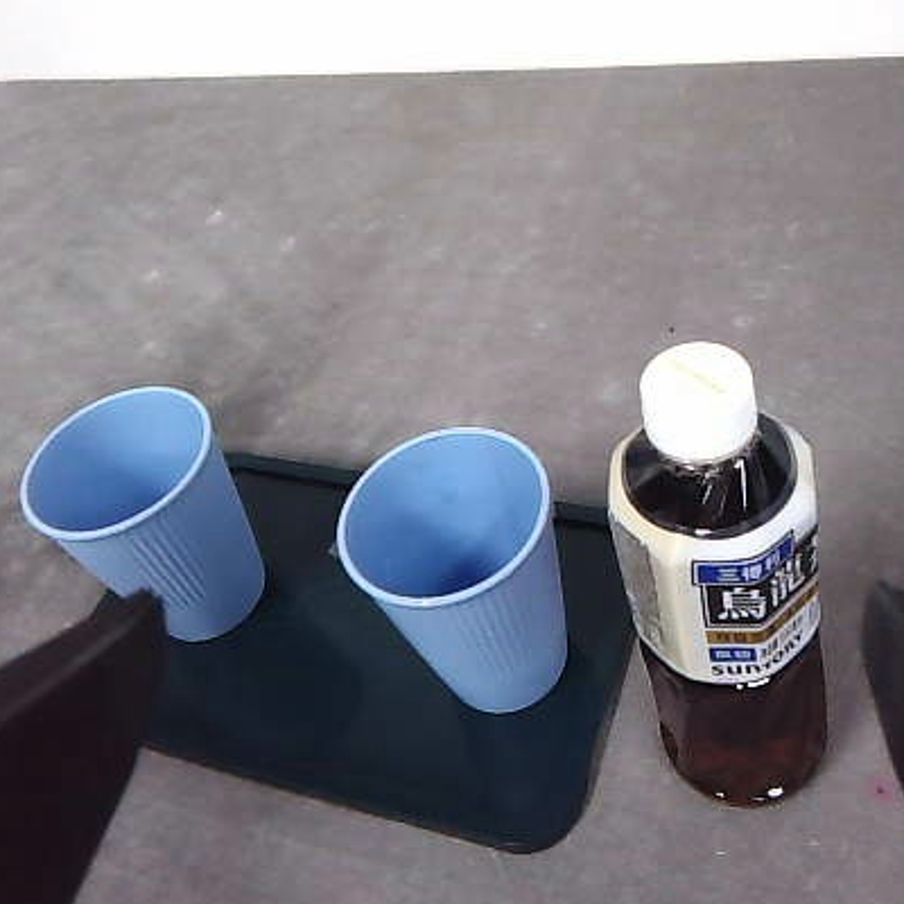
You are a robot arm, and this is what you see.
**Question:** The dark bottle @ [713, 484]: still ahead of the fingertips after they advance 7 centimetres in the direction they face?
**Answer:** Yes.

**Question:** Quick one: fingertip distance to the tray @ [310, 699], in centimeters?
**Answer:** 36.6 centimetres.

**Question:** How far must I translate sideways so my jaws align with the blue cup @ [125, 484], in centimeters?
**Answer:** Left 18.2 centimetres.

**Question:** Tell me whether the dark bottle is left or right of the end effector.
**Answer:** Right.

**Question:** From the tips of the fingers, how far forward along the approach axis is the blue cup @ [125, 484], in centimeters?
**Answer:** 32.5 centimetres.

